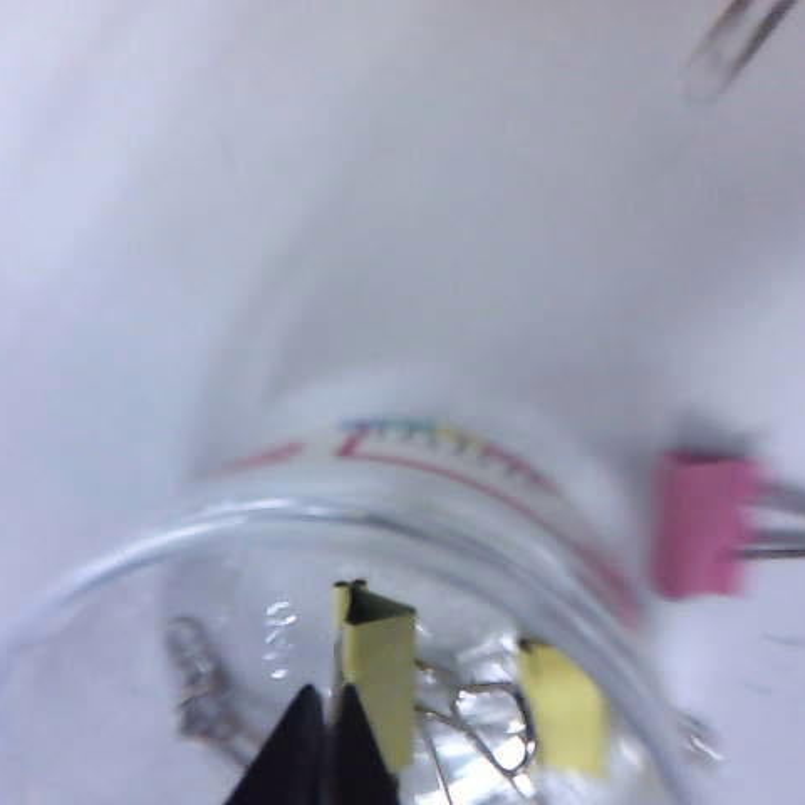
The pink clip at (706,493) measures 1.8 cm across.
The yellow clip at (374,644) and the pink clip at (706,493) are 6.5 cm apart.
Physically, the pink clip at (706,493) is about 2.6 cm in length.
